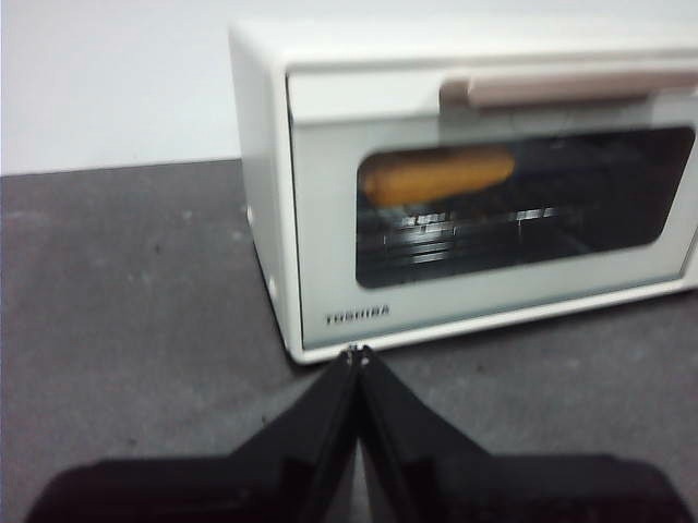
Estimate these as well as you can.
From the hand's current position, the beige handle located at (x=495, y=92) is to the right.
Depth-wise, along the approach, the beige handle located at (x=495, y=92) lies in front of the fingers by 13.9 cm.
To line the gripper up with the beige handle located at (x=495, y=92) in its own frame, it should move 6.3 cm right and 6.4 cm up.
